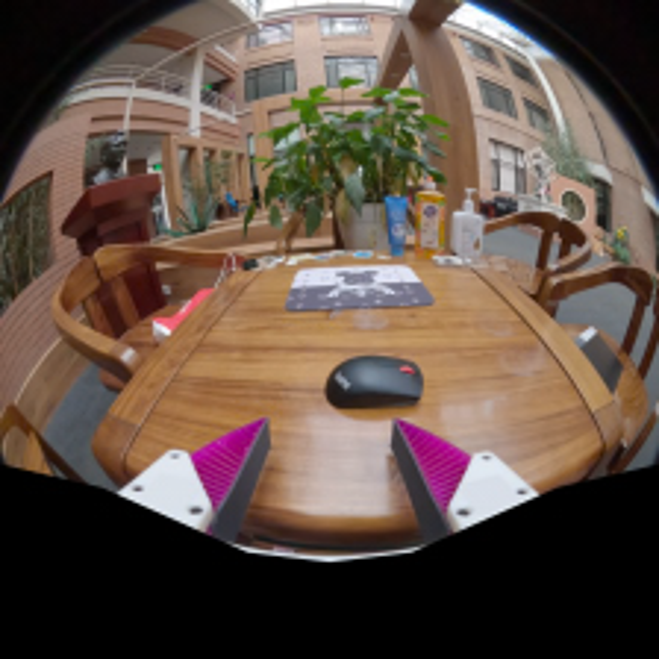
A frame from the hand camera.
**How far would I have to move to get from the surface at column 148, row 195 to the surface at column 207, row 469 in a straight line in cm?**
179.5 cm.

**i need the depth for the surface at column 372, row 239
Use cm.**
103.2 cm.

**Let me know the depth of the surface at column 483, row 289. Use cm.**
45.0 cm.

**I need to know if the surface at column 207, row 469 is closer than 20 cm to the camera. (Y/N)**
Y.

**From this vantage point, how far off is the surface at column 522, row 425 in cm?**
18.4 cm.

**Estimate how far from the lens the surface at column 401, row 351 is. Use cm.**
30.6 cm.

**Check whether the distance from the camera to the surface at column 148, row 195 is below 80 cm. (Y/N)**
N.

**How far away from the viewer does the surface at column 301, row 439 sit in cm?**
20.9 cm.

